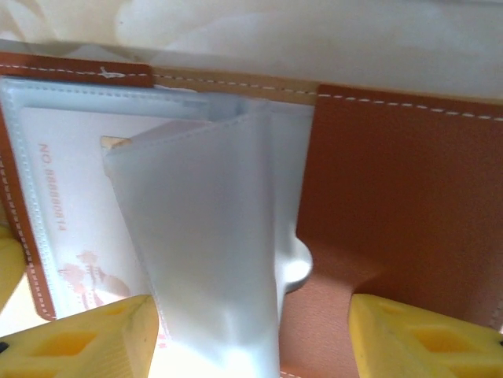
Operator: Is the gripper to the left of the whitish card at <67, 213> in the image? Answer yes or no.
Robot: no
